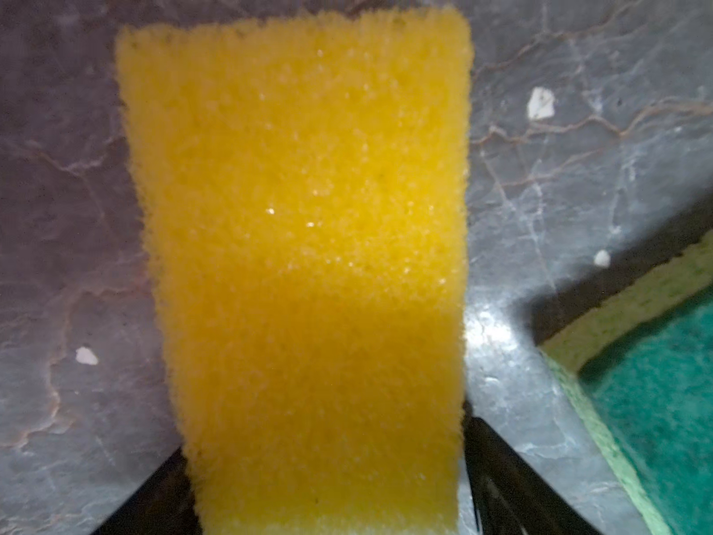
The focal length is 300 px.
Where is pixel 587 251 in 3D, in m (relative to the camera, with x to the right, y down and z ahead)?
(0.064, -0.004, 0.087)

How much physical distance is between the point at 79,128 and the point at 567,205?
12.9cm

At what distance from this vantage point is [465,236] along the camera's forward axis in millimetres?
84

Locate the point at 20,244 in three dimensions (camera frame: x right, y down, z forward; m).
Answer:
(-0.094, -0.006, 0.079)

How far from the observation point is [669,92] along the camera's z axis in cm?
7.9

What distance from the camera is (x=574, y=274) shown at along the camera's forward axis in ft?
0.290

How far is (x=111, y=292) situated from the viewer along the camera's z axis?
83mm

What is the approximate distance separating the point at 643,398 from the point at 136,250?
133 millimetres

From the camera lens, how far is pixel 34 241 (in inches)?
3.10

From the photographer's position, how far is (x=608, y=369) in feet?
0.240

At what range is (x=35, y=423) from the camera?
9.1cm

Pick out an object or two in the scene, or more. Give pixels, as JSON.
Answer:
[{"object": "yellow sponge", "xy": [296, 232]}]

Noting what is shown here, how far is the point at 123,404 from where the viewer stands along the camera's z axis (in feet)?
0.299

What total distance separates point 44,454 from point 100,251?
0.071 metres
